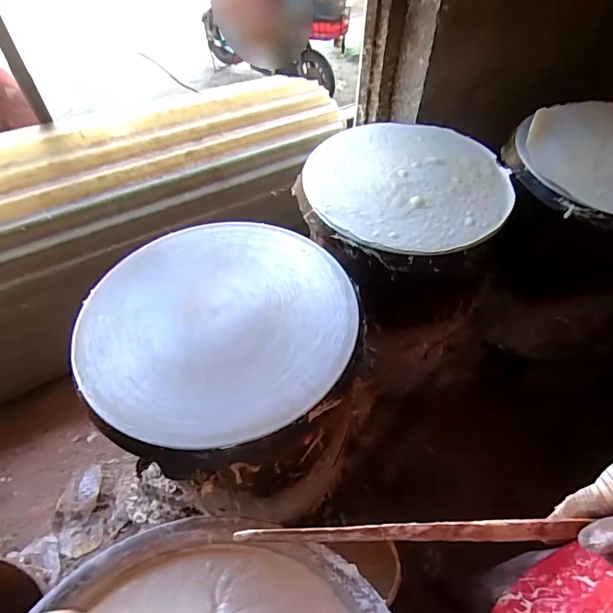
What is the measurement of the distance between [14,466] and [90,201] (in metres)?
0.793

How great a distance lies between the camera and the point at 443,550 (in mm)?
1053

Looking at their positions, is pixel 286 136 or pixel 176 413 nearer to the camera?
pixel 176 413

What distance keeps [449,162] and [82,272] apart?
1023 millimetres

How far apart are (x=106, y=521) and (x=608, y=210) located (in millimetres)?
1346

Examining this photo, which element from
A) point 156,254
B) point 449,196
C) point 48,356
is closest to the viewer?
point 156,254

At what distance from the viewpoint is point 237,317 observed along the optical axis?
61.4 cm

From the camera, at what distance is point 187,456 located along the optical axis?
1.662ft

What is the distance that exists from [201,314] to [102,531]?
86.8 cm

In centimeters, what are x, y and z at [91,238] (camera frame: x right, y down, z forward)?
(-58.4, -18.3, 127.8)

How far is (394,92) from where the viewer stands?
114.6 cm

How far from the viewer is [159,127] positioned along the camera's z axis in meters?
1.336

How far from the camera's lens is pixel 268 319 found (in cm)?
60.7

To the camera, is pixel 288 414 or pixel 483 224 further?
pixel 483 224

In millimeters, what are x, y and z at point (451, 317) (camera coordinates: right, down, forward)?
(286, 22, 846)

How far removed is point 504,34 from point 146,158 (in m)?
0.991

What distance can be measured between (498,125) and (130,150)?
40.81 inches

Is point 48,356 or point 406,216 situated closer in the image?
point 406,216

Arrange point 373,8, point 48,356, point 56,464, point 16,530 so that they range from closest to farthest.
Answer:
point 373,8, point 16,530, point 56,464, point 48,356

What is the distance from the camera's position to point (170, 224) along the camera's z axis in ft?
4.432

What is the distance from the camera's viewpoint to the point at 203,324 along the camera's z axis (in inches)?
24.06

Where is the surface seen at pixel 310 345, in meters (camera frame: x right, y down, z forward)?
(0.007, 0.052, 0.579)

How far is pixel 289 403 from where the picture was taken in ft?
1.729
